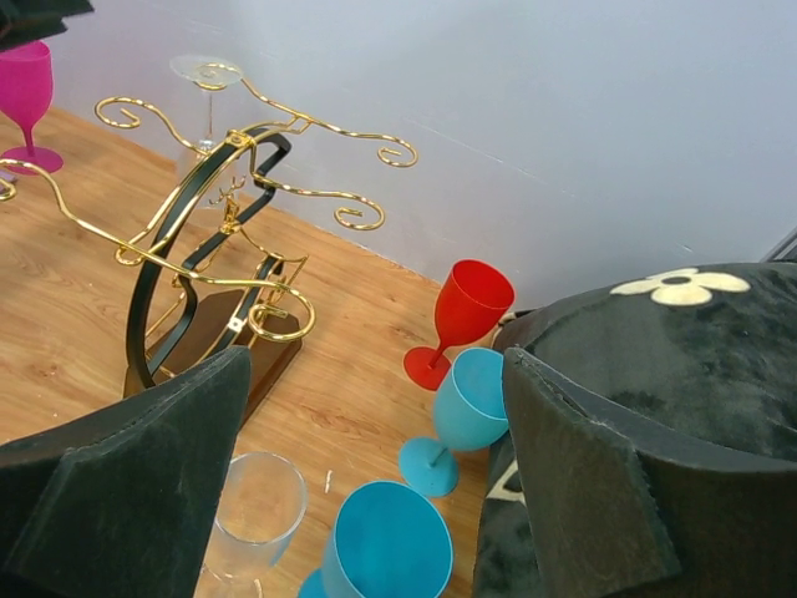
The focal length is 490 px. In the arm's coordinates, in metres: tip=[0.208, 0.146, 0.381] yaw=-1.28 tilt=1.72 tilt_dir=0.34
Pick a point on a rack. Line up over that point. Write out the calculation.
Rack: pixel (213, 238)
Going straight down, the gripper lands: below the image
Gap right in the image: about -0.104 m
Gap up in the image: about 0.257 m
Image right, in the arm's axes = (cos(yaw), sin(yaw)) = (cos(-1.28), sin(-1.28)) = (0.287, -0.958)
Image up, in the arm's axes = (-sin(yaw), cos(yaw)) = (0.958, 0.287)
Move = gap right * image right + gap up * image up = -0.104 * (0.287, -0.958) + 0.257 * (0.958, 0.287) = (0.216, 0.173) m
Goal = tip + move = (0.208, 0.146) + (0.216, 0.173) = (0.424, 0.319) m
Distance to move = sqrt(0.216^2 + 0.173^2) = 0.277 m
Lined up already (within 0.02 m)? 0.277 >= 0.02, so no
